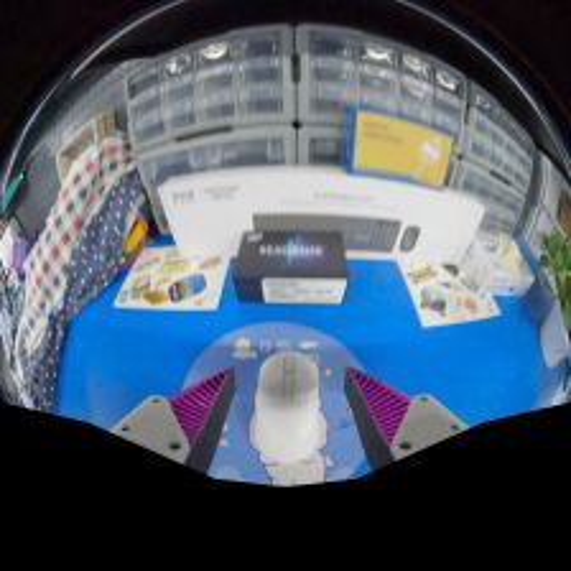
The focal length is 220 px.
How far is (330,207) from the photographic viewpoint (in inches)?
11.24

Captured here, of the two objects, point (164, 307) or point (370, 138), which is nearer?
point (370, 138)

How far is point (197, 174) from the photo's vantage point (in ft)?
0.963

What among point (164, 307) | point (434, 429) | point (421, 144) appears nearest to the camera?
point (434, 429)

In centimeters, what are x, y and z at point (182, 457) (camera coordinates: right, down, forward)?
(-3.8, 6.3, 5.5)

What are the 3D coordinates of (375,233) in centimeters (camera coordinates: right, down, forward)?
(13.4, -7.7, 30.9)

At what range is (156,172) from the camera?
304 millimetres

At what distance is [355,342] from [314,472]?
16.0cm

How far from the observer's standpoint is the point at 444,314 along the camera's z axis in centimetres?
26.9

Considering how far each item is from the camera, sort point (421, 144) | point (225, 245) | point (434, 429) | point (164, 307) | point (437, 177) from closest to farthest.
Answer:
point (434, 429), point (421, 144), point (437, 177), point (164, 307), point (225, 245)

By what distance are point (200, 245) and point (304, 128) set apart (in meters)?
0.246

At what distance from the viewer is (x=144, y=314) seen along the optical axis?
289 mm

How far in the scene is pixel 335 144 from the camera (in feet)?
0.888

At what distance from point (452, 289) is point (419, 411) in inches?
12.38

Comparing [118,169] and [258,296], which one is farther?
[118,169]

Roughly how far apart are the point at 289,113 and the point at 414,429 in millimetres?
348

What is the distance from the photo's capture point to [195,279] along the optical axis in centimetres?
33.3

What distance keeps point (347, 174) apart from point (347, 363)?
22.9cm

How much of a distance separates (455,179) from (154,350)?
547mm

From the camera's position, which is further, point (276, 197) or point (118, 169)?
point (118, 169)

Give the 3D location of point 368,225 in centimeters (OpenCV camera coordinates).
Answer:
(11.9, -8.6, 30.0)

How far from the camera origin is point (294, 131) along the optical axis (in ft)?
0.854

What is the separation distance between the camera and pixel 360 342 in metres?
0.254
